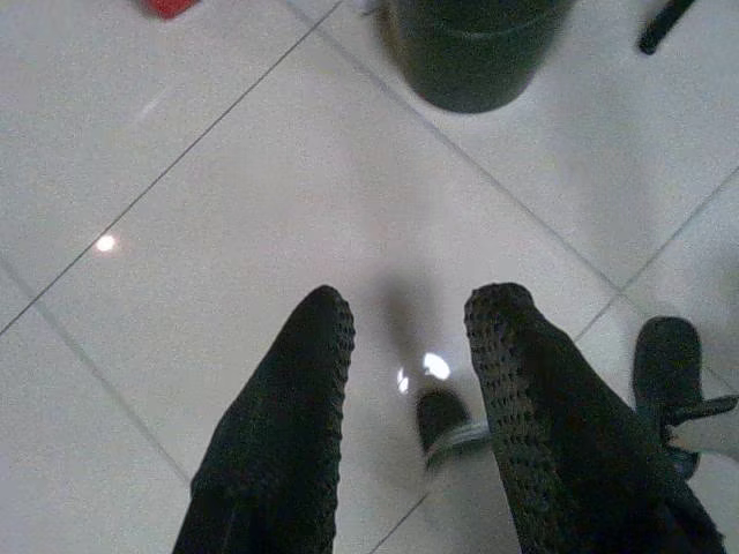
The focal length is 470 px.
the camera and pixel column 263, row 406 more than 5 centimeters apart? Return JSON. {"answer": true}
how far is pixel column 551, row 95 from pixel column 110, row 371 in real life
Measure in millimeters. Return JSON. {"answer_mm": 697}
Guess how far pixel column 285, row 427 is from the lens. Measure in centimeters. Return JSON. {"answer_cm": 6.3}
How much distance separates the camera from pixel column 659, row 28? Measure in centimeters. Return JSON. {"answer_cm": 58.9}
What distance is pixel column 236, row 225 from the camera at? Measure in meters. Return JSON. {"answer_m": 0.644}
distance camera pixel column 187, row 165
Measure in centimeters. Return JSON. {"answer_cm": 66.1}
